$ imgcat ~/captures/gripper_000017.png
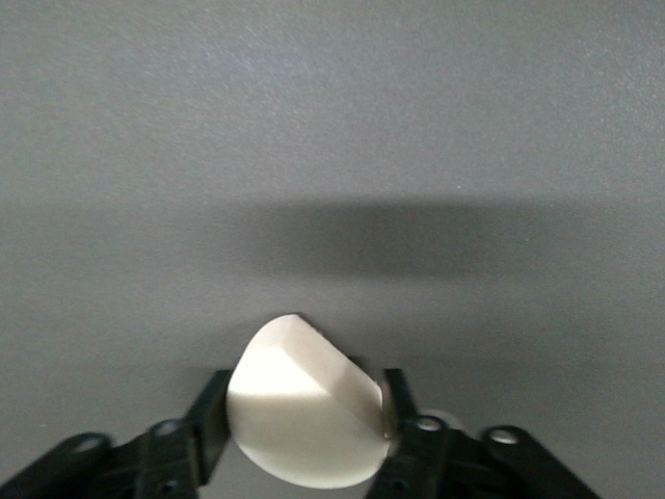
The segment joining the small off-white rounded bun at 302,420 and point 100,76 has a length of 14.1 centimetres.
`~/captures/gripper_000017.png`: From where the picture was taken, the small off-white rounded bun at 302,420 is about 13.6 centimetres away.
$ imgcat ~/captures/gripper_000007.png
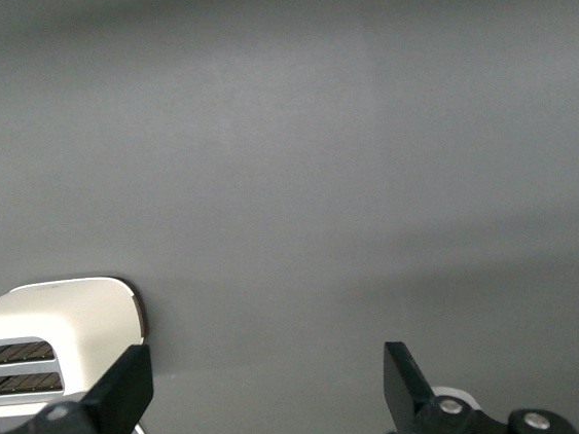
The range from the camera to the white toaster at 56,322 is 48.2 centimetres.
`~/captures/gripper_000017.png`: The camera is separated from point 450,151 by 14.8 centimetres.
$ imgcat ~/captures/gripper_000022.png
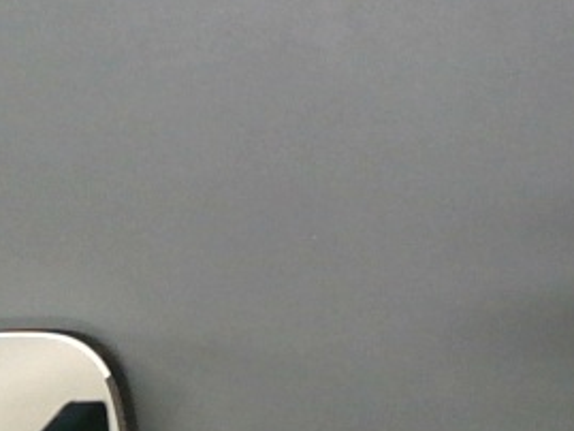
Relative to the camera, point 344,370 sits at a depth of 57.5 centimetres.
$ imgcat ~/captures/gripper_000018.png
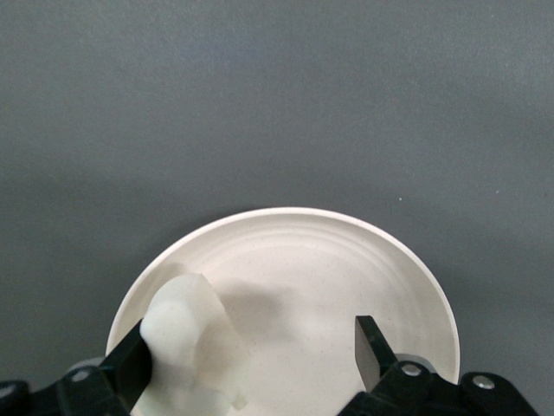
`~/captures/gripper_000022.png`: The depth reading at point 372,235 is 54.8 centimetres.
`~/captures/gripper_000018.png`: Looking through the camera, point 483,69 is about 18.3 centimetres away.
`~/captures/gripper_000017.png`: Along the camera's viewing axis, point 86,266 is 16.0 centimetres out.
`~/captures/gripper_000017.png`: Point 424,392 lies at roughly 17.0 centimetres from the camera.
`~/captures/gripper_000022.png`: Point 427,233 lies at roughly 53.6 centimetres from the camera.
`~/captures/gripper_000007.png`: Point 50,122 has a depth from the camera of 60.0 centimetres.
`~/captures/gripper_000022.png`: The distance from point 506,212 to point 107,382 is 30.0 centimetres.
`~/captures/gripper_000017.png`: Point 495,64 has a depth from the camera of 14.1 centimetres.
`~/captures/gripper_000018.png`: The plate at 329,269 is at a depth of 19.6 centimetres.
